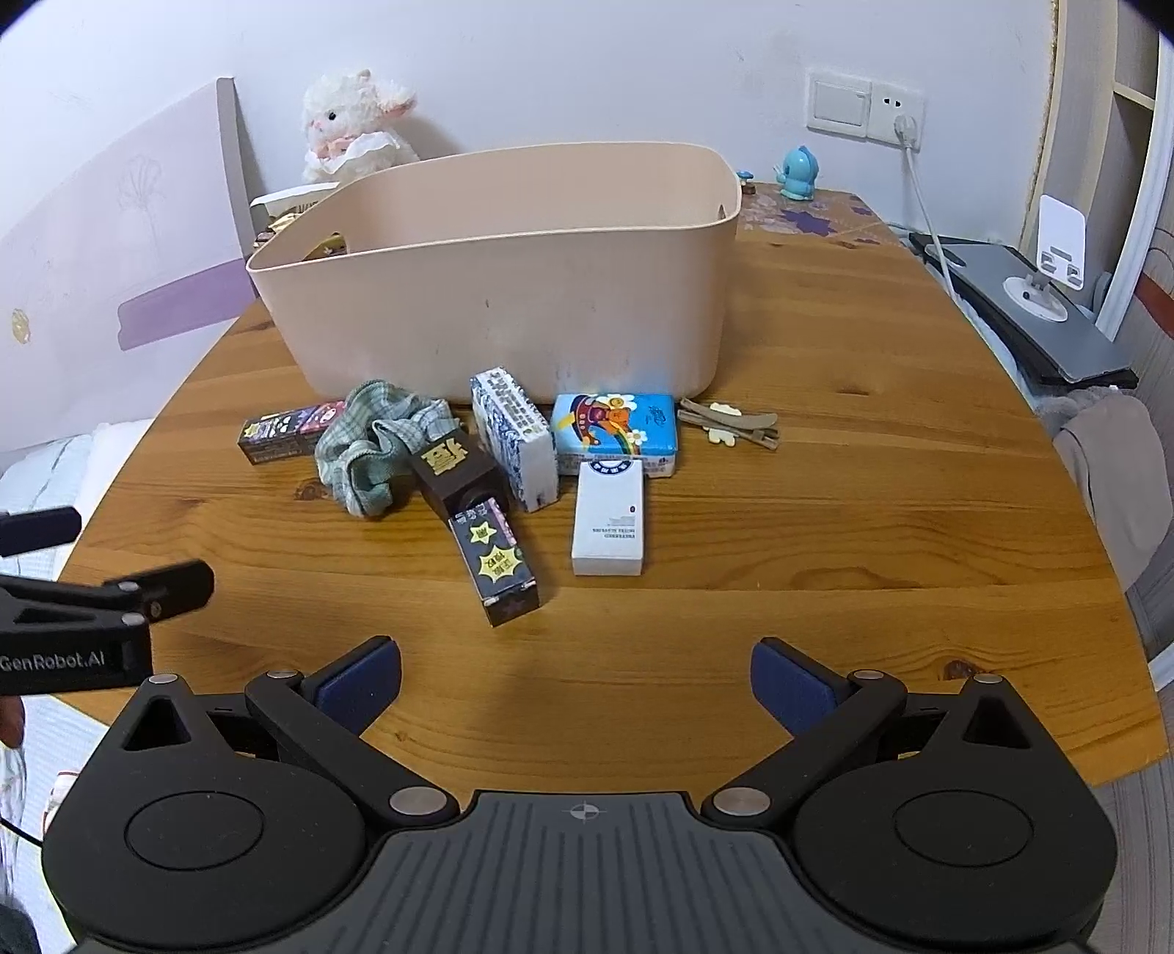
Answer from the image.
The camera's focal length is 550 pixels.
To place the blue figurine at (797, 177) at the white box at (609, 505), which direction across the image would it travel, left or right?
Answer: left
Is the width of the white box at (609, 505) greater than 6cm? True or false?
Answer: false
In comparison with the blue figurine at (797, 177), is the starred dark box at (507, 588) positioned left or right in the photo?
Answer: left
Would you say the blue figurine at (797, 177) is closer to the viewer than the blue-white patterned pack at (511, 428), or farther from the viewer?
Answer: farther
In the image, going from the starred dark box at (507, 588) to the blue figurine at (797, 177), is the direction up or down?
Answer: up
The blue-white patterned pack at (511, 428) is fixed in place; which horizontal direction should the blue figurine at (797, 177) be shifted to reach it?
Answer: left
Going by the photo, to move the blue figurine at (797, 177) to where the green checked cloth at (365, 448) is, would you go right or left?
Answer: left
in the picture, is the green checked cloth at (365, 448) down or up relative to the blue figurine at (797, 177)?
Answer: down
